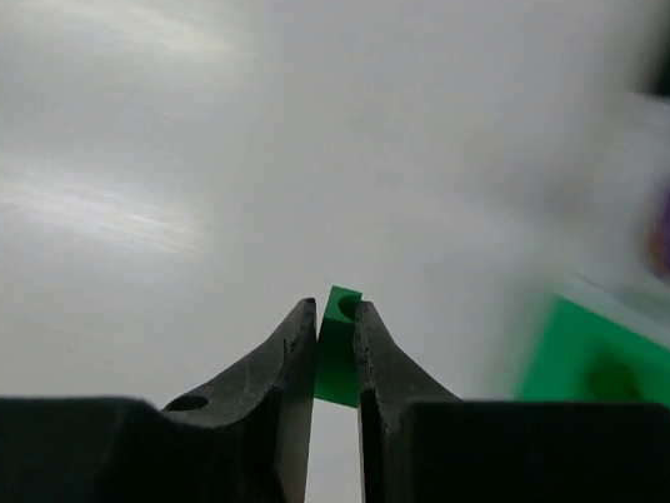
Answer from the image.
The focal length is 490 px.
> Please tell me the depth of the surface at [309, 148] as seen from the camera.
~11.4 inches
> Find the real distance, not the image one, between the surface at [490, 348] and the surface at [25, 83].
~12.9 inches
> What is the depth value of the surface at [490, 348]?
~12.9 inches
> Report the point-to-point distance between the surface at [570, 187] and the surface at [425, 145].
~3.7 inches
